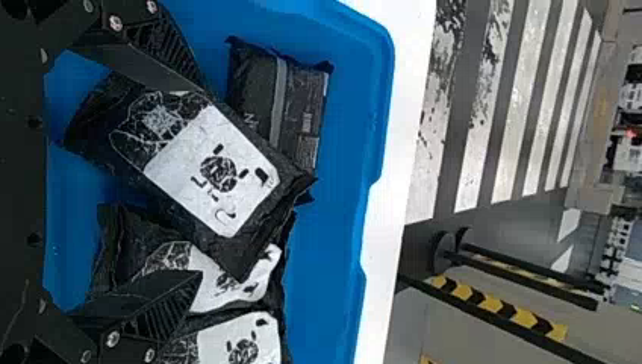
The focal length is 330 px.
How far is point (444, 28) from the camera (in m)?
1.84
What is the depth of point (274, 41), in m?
0.24
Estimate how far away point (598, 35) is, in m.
4.65
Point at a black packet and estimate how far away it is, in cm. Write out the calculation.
Location: (170, 140)
Endpoints: (96, 88), (278, 228)
Size in pixels = sqrt((278 - 96)^2 + (228 - 88)^2) = 230 px
Real size ≈ 13.7 cm
Distance = focal length * real size / size in pixels = 330 * 13.7 / 230 = 19.7 cm
